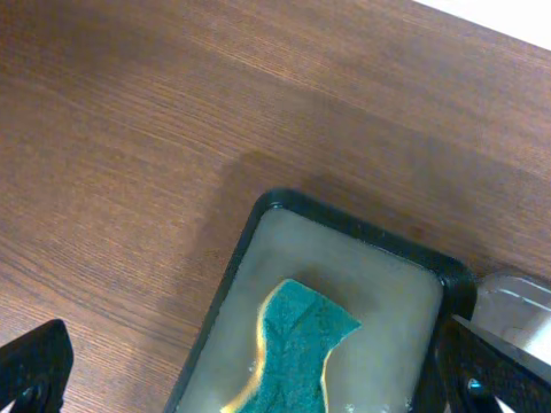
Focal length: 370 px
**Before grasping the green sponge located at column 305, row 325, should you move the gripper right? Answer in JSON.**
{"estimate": true}

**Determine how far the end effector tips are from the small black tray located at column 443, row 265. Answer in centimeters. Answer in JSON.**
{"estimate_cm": 26.8}

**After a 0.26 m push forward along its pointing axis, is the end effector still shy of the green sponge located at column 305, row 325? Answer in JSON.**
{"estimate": false}

